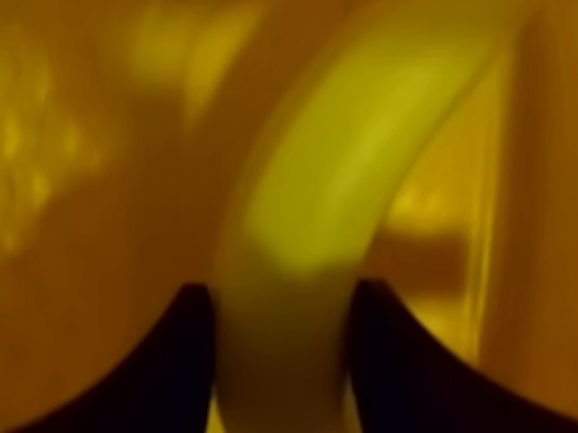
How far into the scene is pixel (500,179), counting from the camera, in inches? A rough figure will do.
7 inches
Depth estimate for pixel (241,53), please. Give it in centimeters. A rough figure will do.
17 centimeters
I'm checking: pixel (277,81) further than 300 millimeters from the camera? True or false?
False
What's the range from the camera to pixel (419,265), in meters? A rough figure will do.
0.19 meters
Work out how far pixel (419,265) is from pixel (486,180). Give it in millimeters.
34 millimeters
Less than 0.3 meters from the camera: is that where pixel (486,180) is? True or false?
True
